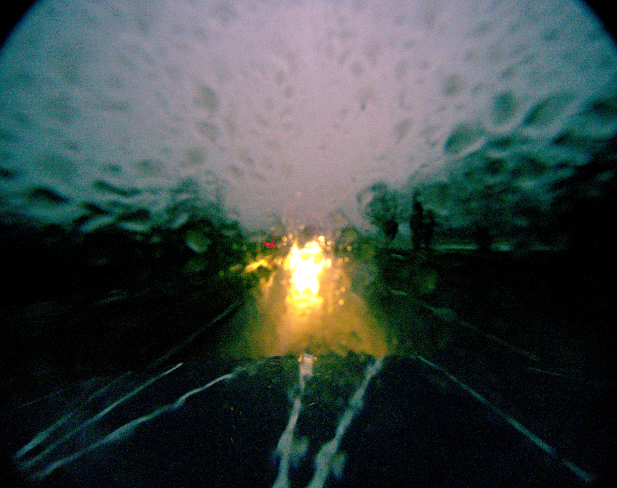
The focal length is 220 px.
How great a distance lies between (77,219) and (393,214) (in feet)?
157

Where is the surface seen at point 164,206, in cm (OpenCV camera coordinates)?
(-2071, -563, 3097)

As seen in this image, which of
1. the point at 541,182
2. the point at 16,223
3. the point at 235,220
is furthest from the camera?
the point at 235,220

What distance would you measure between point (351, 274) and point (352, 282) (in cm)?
226

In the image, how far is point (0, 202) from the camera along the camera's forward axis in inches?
703

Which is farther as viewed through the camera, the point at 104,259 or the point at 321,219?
the point at 321,219

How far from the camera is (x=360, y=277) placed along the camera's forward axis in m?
10.2

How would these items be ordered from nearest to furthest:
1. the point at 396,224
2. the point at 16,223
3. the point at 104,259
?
the point at 104,259 → the point at 16,223 → the point at 396,224

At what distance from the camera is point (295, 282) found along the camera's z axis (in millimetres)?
9261

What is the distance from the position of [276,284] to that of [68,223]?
3152 centimetres

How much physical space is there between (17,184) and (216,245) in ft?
52.3

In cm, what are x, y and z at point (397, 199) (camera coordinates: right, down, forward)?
(1596, -856, 3949)

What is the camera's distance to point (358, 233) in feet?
215

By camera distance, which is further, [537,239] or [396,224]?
[396,224]

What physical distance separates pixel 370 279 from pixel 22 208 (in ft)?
93.1

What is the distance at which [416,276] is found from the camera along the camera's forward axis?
12.8 meters

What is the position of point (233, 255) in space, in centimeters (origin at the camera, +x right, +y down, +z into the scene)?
(-889, 110, 2516)

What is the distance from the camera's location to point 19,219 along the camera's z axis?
18778mm

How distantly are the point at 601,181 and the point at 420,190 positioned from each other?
2117 centimetres

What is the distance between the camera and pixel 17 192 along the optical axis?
58.2 feet

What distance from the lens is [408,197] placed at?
39494 millimetres

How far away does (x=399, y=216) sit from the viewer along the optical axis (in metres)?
38.6

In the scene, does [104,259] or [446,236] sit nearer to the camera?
[104,259]
